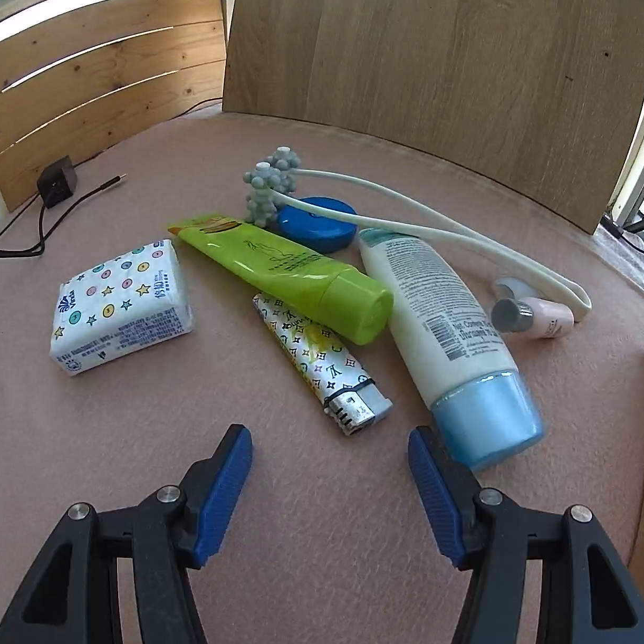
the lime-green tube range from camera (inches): 5
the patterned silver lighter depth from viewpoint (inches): 5
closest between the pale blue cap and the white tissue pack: pale blue cap
